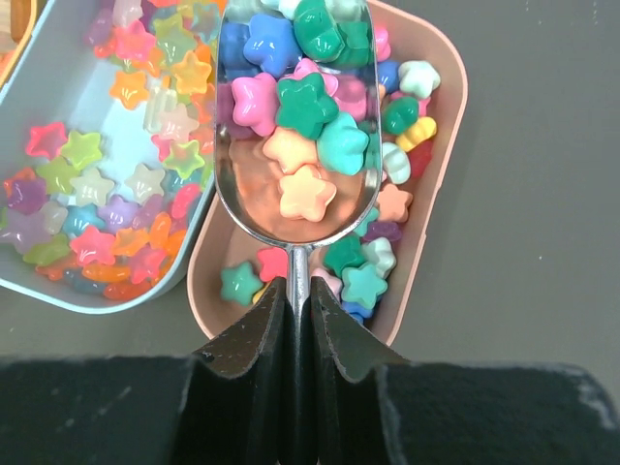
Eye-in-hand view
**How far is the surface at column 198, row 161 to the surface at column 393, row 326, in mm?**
Approx. 130 mm

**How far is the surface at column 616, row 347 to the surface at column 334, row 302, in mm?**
Approx. 228 mm

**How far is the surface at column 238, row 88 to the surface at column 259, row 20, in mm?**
Approx. 27 mm

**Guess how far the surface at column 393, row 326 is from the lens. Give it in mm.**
Approx. 179 mm

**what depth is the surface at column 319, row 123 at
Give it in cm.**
Approx. 12.7 cm

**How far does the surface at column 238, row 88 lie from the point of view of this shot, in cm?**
Approx. 12.7 cm

